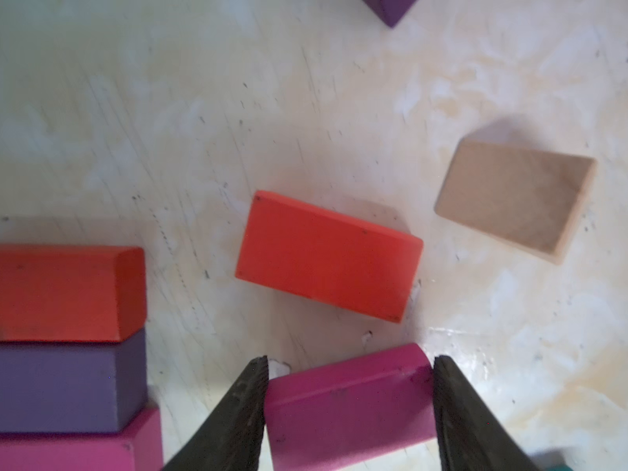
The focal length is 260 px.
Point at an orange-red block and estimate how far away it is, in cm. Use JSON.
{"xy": [317, 254], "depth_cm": 9.0}
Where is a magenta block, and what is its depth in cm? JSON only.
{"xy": [348, 411], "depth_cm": 8.9}
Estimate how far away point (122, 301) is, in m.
0.091
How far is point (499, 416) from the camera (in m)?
0.114
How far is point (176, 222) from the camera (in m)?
0.101
